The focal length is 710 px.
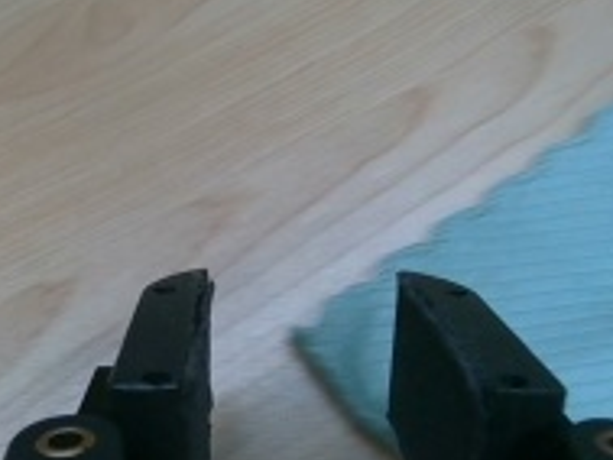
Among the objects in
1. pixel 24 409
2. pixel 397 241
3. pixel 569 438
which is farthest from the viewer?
pixel 397 241

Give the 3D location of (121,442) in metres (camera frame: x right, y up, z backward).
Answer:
(-0.018, -0.020, -0.065)

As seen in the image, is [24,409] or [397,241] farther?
[397,241]

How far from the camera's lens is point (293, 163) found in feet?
0.48

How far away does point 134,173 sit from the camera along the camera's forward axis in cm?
14.3

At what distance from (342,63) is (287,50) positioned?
13 mm

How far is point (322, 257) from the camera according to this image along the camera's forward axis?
0.13m

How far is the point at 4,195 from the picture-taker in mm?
139

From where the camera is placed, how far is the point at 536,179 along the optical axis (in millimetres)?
144

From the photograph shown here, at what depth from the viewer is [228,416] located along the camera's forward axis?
116mm

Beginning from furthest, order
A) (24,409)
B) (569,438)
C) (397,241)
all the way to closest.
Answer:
(397,241)
(24,409)
(569,438)

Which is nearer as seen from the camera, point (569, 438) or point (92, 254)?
point (569, 438)

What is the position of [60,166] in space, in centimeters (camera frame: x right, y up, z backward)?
(-5.1, 1.3, -14.3)

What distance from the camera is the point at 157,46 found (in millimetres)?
162

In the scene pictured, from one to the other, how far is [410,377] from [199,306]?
29mm

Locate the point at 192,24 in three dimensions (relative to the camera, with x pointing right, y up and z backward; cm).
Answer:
(-2.7, 4.8, -16.6)

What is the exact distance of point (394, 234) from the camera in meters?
0.14

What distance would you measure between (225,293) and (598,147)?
3.18 inches

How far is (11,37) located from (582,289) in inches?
5.30

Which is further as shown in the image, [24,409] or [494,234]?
[494,234]

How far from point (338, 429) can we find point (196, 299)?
1.69 inches

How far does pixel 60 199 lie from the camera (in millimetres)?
139

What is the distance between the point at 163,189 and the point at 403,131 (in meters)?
0.05
